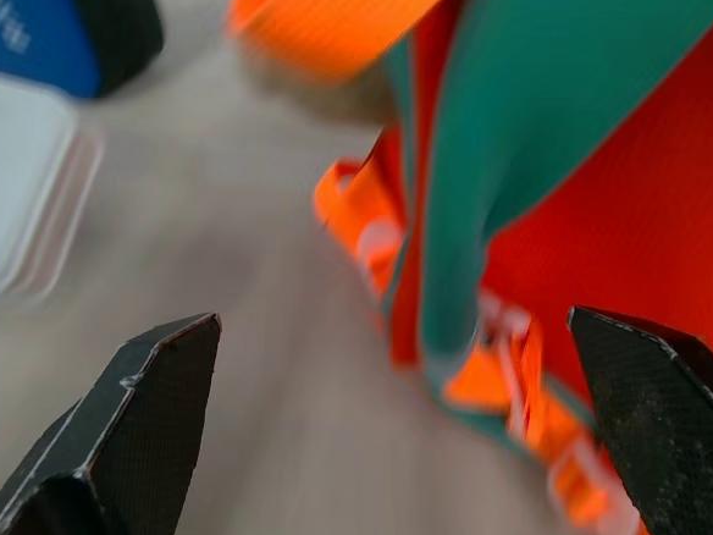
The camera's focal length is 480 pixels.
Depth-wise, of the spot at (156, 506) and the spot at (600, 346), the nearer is the spot at (156, 506).
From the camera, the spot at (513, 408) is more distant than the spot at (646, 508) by 11 centimeters.
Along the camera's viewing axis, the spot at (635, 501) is 8 centimeters out.
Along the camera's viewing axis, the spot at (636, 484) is 8 centimeters out.
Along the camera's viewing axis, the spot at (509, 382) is 18 centimeters out.
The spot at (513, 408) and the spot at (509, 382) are 1 centimeter apart.
